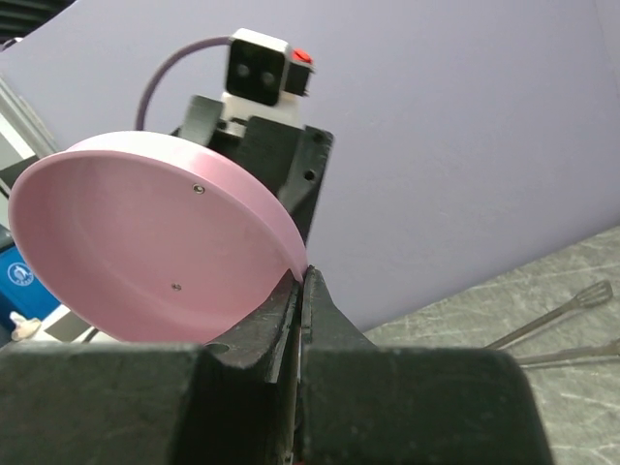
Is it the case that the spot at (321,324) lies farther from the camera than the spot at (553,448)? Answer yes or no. no
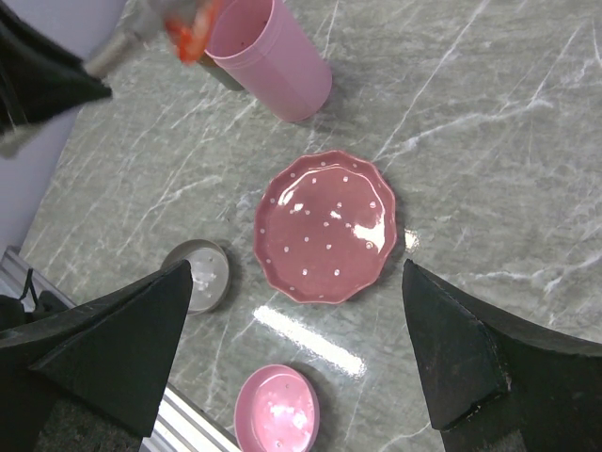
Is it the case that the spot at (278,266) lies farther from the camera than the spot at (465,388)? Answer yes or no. yes
